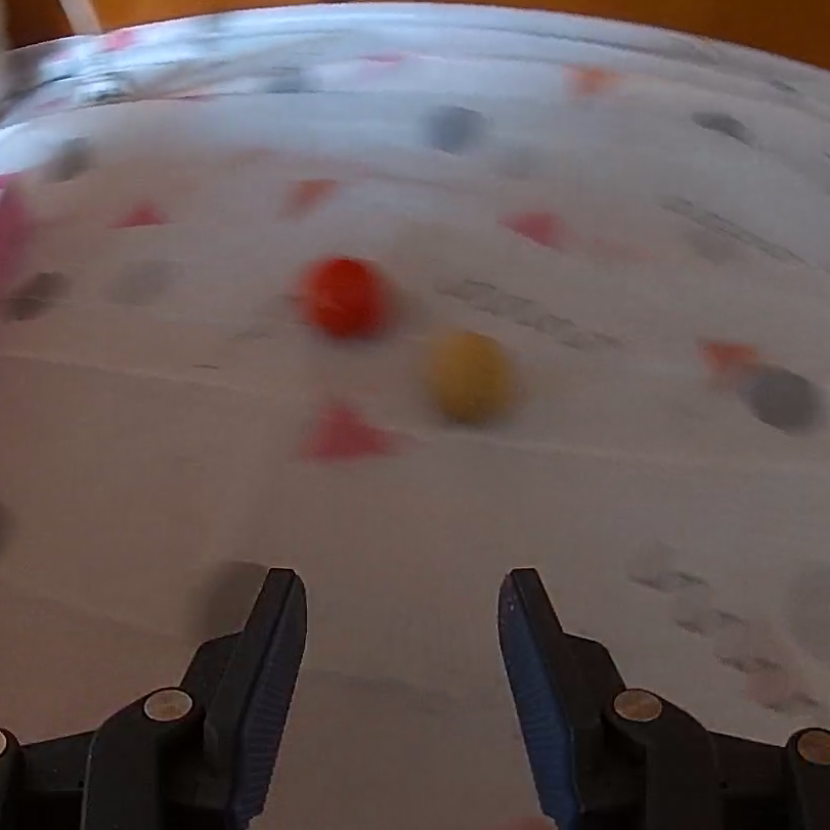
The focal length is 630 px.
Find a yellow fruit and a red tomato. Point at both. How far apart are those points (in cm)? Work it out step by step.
Yellow fruit: at (468, 375), depth ~ 18.3 cm
Red tomato: at (343, 292), depth ~ 20.6 cm
Gap in the image plane ~ 4.8 cm
Depth gap = 20.6 - 18.3 = 2.3 cm
Distance = sqrt(gap in the image plane**2 + depth gap**2) = sqrt(4.8**2 + 2.3**2) = 5.3 cm
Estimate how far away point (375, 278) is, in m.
0.210
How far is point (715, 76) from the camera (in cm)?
30.9
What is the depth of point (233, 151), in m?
0.301
